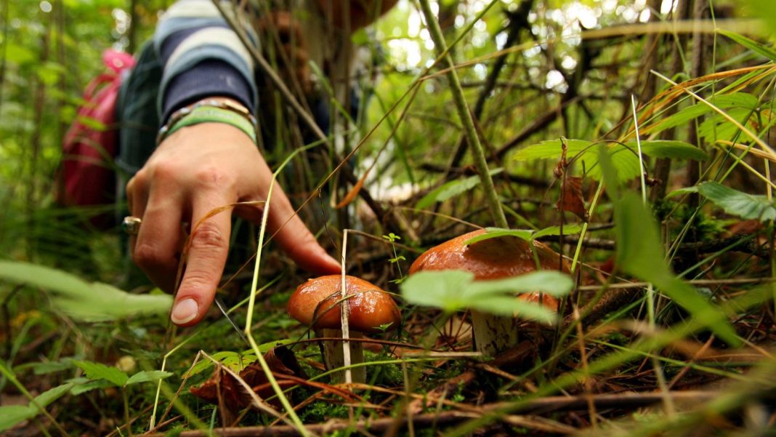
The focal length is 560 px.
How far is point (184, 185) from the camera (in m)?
0.414
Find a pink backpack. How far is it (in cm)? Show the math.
Location: (93, 142)
Edge pixels: (91, 222), (112, 50)
Size in pixels = sqrt((112 - 91)^2 + (222 - 50)^2) = 173 px
Real size: about 27.0 cm
Depth = focal length * real size / size in pixels = 560 * 27.0 / 173 = 87.4 cm
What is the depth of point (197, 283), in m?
0.374
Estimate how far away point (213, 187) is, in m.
0.409
